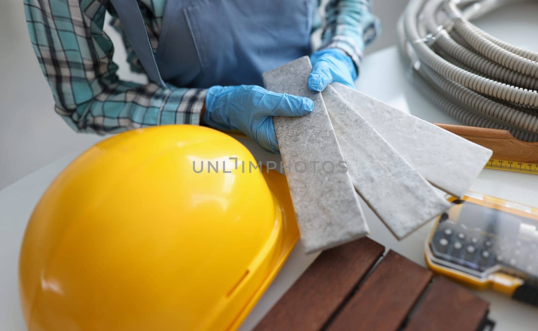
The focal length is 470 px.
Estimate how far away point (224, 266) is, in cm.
42.5
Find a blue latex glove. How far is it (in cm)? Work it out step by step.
Location: (252, 111)
Endpoints: (206, 107), (311, 111)
Apparent span = sqrt((311 - 206)**2 + (111 - 107)**2) = 105 px
Physical span ~ 12.7 cm
Distance from the camera = focal length * physical span / apparent span = 470 * 12.7 / 105 = 56.8 cm
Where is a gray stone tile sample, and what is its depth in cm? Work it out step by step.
Location: (306, 166)
Endpoints: (285, 64), (337, 245)
Apparent span = sqrt((337 - 285)**2 + (245 - 64)**2) = 188 px
Physical span ~ 18.9 cm
Distance from the camera = focal length * physical span / apparent span = 470 * 18.9 / 188 = 47.2 cm
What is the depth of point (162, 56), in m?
0.615
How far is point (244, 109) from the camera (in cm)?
56.5
